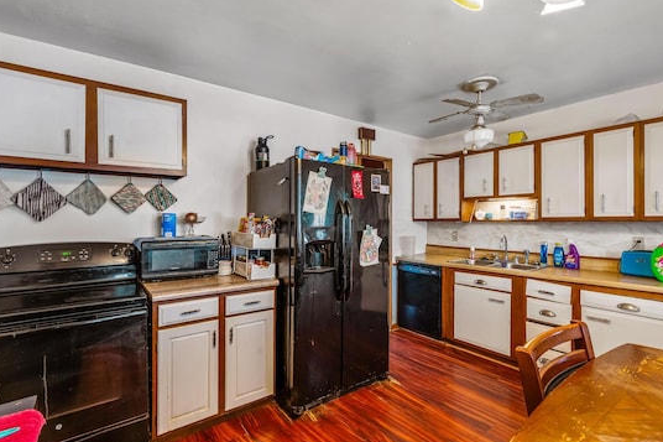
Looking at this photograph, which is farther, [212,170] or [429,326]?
[429,326]

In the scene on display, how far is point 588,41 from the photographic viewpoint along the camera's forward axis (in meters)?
2.01

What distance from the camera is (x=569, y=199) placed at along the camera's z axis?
9.50ft

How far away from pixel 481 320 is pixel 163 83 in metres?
3.51

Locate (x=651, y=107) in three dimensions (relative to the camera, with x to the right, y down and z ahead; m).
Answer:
(2.70, -0.96, 2.68)

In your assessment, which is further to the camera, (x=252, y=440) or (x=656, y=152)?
(x=656, y=152)

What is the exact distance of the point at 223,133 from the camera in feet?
9.00

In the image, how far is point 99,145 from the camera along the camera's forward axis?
201 cm

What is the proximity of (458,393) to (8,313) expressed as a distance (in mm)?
2857

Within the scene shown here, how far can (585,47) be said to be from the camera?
2082 millimetres

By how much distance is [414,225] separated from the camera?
432 cm

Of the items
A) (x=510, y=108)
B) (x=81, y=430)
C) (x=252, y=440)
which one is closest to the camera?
(x=81, y=430)

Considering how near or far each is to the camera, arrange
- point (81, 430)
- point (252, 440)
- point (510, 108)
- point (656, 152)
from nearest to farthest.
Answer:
point (81, 430) < point (252, 440) < point (656, 152) < point (510, 108)

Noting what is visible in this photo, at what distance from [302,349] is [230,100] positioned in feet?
7.04

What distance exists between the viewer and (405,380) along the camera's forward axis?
2713mm

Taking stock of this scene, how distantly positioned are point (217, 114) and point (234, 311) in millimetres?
1663

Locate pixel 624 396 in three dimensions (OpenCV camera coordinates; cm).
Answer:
(94, 56, 102)

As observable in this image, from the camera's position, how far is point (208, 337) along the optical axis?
2.02 m

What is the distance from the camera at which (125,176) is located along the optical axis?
2.30 metres

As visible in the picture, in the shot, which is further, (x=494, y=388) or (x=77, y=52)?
(x=494, y=388)

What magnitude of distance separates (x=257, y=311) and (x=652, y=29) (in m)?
3.03

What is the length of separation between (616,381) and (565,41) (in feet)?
6.51

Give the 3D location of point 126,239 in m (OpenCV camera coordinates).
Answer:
(-1.50, 0.14, 2.31)
